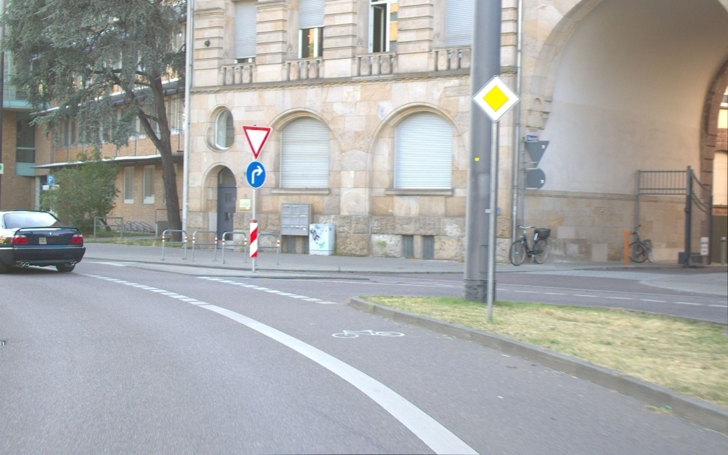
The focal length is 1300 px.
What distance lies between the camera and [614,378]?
1072 cm

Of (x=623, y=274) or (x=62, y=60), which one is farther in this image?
(x=62, y=60)

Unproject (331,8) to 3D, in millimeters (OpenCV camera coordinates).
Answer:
(-970, -6889, 41954)

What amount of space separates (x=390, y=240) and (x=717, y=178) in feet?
43.3

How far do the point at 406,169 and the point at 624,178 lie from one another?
6.92 meters

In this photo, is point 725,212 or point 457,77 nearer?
point 457,77

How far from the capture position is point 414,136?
39642 mm

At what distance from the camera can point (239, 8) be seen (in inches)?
1744

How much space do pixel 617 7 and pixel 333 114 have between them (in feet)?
31.0

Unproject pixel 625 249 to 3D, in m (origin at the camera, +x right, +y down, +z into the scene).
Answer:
(8.29, 0.83, 40.84)

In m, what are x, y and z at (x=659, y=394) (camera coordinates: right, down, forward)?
(2.25, 1.29, 9.83)

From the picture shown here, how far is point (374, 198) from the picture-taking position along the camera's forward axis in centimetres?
4003

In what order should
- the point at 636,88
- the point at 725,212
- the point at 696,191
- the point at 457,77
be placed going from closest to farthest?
the point at 457,77 → the point at 636,88 → the point at 696,191 → the point at 725,212

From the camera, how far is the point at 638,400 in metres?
10.1

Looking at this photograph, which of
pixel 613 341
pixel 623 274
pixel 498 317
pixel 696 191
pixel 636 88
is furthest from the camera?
pixel 696 191

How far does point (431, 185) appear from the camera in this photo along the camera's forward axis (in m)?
39.2

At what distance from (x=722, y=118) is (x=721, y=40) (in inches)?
132

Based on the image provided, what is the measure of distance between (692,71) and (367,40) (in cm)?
1118

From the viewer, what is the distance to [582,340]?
14694 mm

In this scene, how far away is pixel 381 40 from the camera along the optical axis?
134 ft

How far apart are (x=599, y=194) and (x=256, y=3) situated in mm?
13430

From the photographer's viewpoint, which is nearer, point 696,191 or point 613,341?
point 613,341

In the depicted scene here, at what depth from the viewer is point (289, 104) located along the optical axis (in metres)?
42.3
